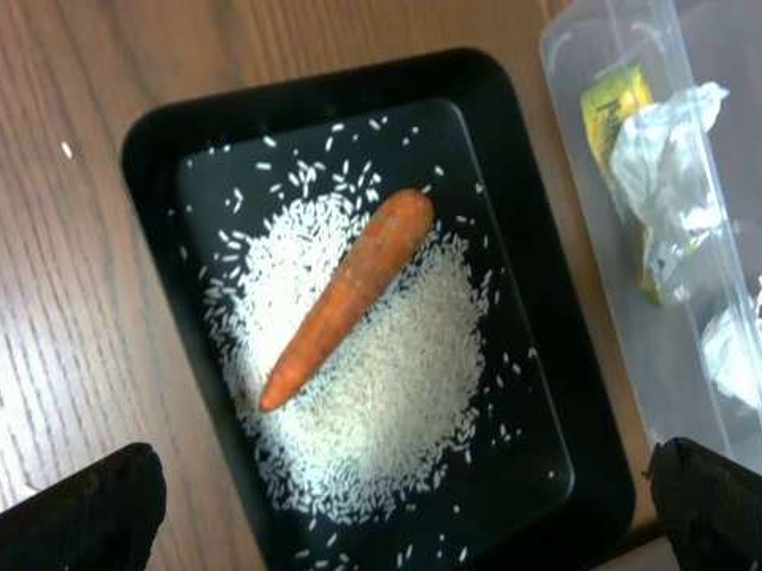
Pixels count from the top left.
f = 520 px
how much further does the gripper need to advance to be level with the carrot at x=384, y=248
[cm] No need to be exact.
Estimated 16cm.
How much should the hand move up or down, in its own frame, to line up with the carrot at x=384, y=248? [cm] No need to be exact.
The up/down offset of the carrot at x=384, y=248 from the tool axis, in the gripper frame, is 2cm down.
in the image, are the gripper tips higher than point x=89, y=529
Yes.
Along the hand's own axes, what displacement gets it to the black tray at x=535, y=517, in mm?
It's 77mm to the right, 181mm down and 139mm forward in the gripper's frame.
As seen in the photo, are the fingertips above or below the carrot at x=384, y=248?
In the photo, the fingertips are below the carrot at x=384, y=248.
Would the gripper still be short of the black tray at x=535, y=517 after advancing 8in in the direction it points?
no
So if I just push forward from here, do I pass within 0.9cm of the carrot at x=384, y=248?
no
